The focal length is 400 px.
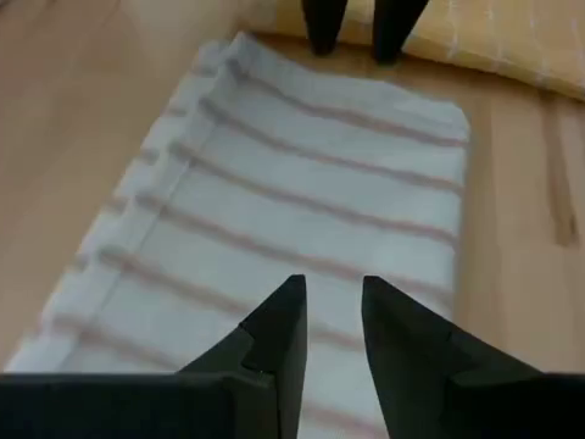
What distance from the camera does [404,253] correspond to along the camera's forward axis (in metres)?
0.204

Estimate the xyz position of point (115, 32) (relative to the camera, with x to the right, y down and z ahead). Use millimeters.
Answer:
(-121, -128, 271)

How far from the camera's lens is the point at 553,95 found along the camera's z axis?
0.876 ft

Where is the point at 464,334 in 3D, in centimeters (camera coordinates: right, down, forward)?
(3.1, 2.1, 7.0)

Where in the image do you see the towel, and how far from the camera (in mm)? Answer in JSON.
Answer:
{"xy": [308, 194], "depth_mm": 217}

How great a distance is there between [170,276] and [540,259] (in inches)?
7.62

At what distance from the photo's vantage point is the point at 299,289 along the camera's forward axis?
0.094m

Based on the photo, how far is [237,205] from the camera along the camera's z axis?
0.211 m

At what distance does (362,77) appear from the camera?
263 mm

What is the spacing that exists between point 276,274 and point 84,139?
138 millimetres

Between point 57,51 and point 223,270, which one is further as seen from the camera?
point 57,51

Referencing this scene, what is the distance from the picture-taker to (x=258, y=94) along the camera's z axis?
0.250 metres

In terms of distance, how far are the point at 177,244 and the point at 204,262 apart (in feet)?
0.057

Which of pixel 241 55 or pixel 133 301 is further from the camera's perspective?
pixel 241 55

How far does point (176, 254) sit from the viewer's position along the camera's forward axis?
19.6cm

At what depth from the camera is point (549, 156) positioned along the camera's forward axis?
0.794 ft

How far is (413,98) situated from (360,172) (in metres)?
0.069

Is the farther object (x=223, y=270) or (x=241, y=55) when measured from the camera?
(x=241, y=55)
